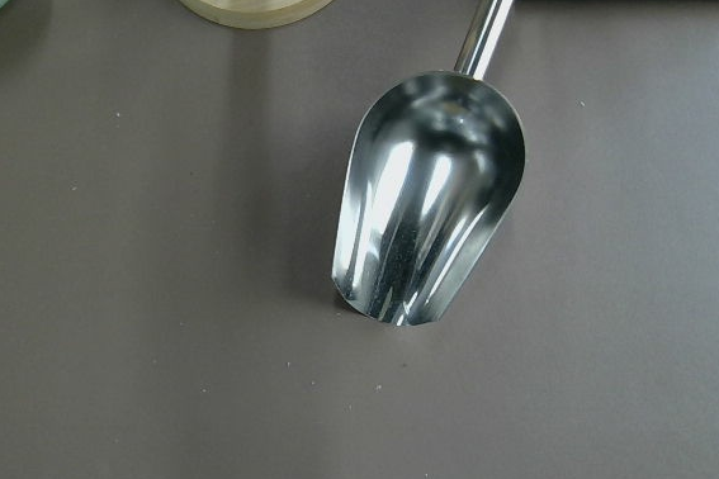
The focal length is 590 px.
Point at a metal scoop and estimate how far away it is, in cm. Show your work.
Position in the image: (436, 166)
Edge pixels: (377, 101), (521, 173)
Size in pixels = √((521 − 377)² + (173 − 101)²) = 161 px
Physical size ≈ 9.1 cm
Depth = focal length × physical size / size in pixels = 590 × 9.1 / 161 = 33.3 cm
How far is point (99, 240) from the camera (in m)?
0.380
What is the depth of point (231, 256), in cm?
37.3
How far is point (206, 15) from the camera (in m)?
0.395
